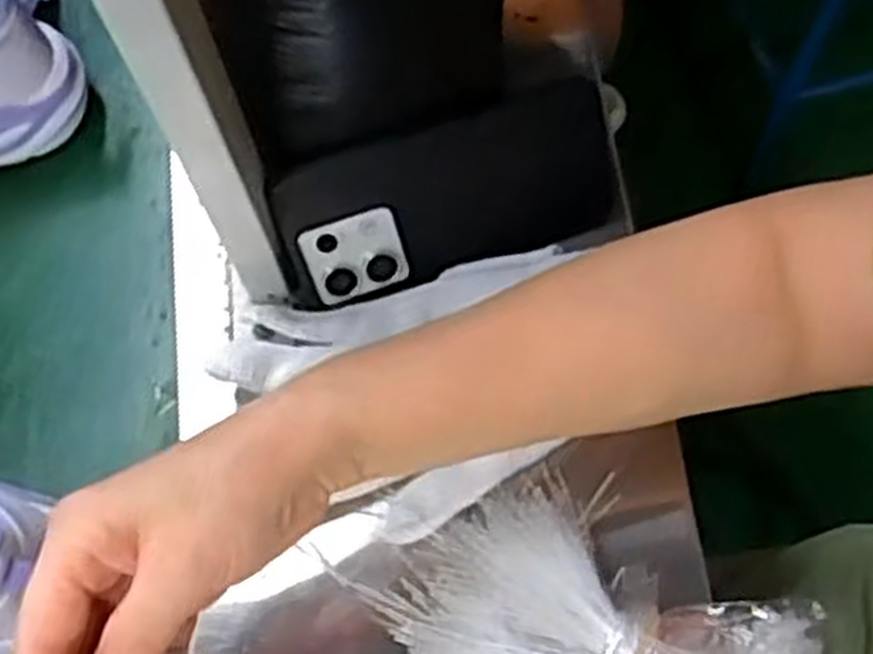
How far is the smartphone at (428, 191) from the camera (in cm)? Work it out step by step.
Edge pixels: (280, 243), (610, 143)
Real size across the view ≈ 17.0 cm
Size in the image = √((610 - 280)² + (243 - 143)²) = 345 px
Focal length ≈ 1010 px
Distance from the camera = focal length × real size / size in the image = 1010 × 17.0 / 345 = 49.8 cm
